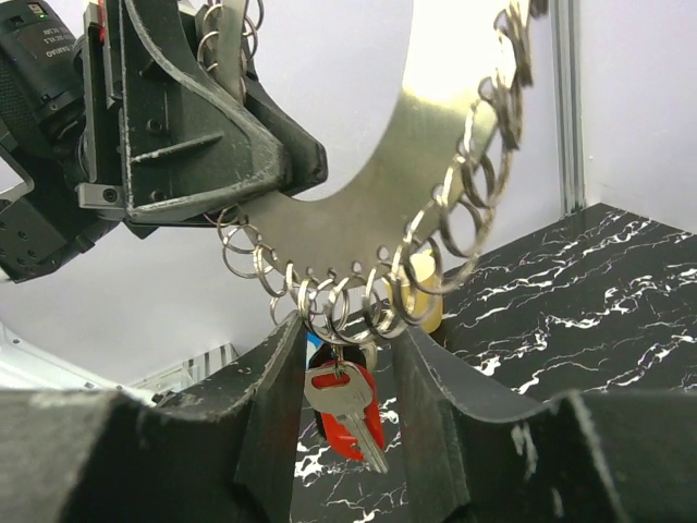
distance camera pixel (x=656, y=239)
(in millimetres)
about 674 mm
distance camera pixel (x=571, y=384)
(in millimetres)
about 494 mm
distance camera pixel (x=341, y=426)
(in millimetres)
about 154 mm
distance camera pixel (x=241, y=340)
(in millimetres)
about 779 mm
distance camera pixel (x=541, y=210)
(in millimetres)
about 859 mm
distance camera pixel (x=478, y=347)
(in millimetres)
about 588 mm
